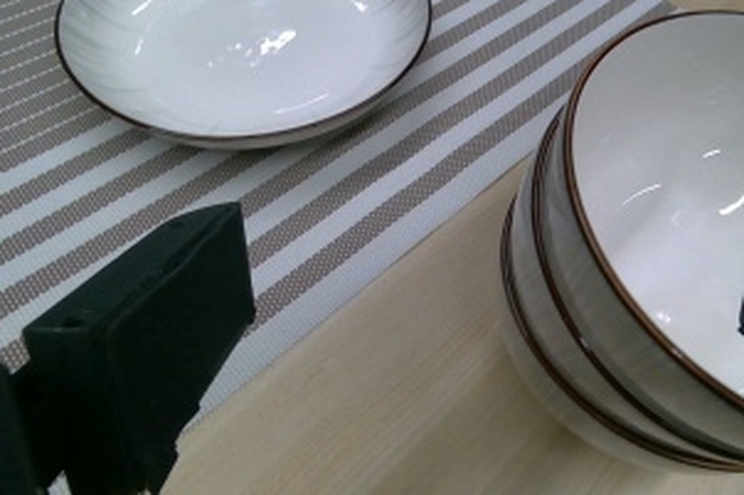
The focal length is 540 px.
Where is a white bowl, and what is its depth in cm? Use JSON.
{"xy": [242, 20], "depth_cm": 29.8}
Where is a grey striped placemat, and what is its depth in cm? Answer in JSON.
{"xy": [55, 183], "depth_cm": 23.9}
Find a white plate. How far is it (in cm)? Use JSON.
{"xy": [730, 116], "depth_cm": 16.5}
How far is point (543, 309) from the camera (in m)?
0.140
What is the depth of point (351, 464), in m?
0.190
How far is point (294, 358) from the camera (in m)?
0.208
